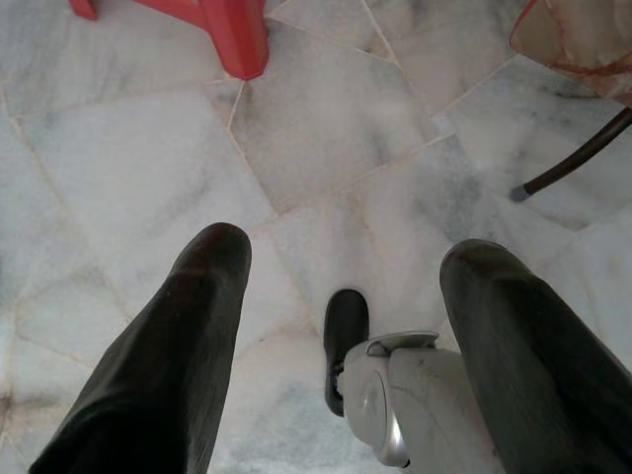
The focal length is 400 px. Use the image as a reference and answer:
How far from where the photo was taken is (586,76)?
1.430 feet

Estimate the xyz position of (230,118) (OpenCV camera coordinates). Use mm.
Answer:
(-145, -192, 672)

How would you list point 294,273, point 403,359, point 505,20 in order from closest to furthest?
1. point 403,359
2. point 294,273
3. point 505,20

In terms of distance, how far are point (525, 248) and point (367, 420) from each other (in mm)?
496

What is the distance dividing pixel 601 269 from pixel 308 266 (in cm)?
50.1

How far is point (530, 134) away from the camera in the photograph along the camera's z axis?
2.278 ft

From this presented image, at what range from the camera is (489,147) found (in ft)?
2.260

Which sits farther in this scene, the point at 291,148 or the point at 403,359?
the point at 291,148

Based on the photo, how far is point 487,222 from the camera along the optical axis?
67.7cm

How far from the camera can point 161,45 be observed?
678 mm

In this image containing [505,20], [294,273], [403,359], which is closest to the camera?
[403,359]

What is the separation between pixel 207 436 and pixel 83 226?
0.685m

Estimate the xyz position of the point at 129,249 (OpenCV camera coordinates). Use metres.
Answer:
(-0.304, 0.025, 0.650)

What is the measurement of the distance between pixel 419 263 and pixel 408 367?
432mm

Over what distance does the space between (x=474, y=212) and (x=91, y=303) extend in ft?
2.116

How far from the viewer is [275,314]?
2.124 ft

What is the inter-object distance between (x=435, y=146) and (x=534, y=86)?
0.212 meters

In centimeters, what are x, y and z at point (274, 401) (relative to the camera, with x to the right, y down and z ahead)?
(-6.9, 26.6, 63.8)

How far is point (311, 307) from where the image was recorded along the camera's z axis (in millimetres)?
651

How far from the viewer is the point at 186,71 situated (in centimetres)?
67.6

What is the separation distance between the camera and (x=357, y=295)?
0.643 m
